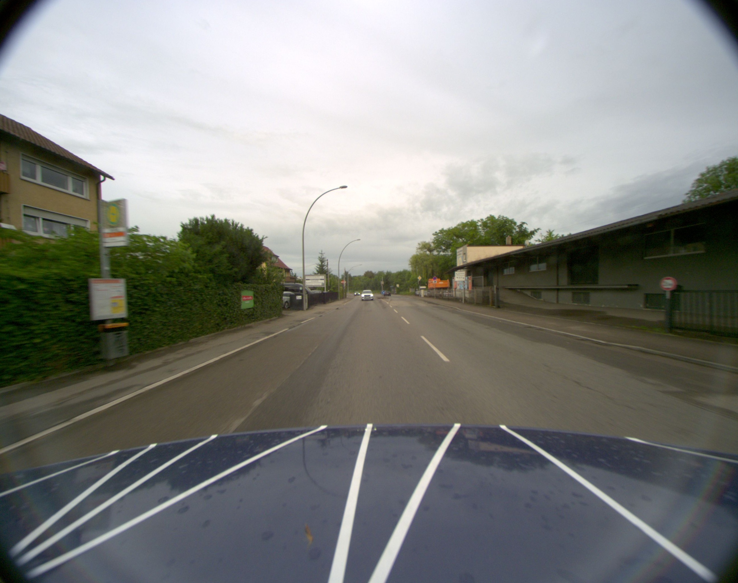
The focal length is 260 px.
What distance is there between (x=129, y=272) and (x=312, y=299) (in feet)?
59.3

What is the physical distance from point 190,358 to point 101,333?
191 centimetres

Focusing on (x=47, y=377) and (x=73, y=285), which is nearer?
(x=47, y=377)

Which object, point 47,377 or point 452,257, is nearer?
point 47,377

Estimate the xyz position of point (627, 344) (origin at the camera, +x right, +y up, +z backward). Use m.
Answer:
(7.58, -1.49, -7.66)

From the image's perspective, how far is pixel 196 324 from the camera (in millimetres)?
8442

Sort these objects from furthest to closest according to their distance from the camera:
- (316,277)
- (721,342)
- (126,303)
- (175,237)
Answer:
(316,277)
(175,237)
(721,342)
(126,303)

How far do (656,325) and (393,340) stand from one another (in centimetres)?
1022

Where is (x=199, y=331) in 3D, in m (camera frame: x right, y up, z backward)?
(-5.67, -1.23, -8.61)

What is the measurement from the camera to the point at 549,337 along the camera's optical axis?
30.7 ft

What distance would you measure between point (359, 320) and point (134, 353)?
962 cm

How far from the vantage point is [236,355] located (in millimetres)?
7093

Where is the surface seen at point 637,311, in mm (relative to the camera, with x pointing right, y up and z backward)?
(14325, -932, -13885)

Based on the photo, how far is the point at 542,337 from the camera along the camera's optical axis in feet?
31.2

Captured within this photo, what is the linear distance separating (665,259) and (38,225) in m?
32.1

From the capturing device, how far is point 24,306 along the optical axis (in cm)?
436

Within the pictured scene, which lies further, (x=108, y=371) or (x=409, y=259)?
(x=409, y=259)

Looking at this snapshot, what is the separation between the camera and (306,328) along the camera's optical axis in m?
12.0

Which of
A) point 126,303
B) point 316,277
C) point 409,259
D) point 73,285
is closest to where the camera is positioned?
point 73,285

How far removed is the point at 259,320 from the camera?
12970 millimetres

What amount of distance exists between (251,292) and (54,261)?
6.48 metres

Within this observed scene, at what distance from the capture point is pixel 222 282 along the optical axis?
9.93 meters

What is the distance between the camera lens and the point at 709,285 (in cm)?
1090
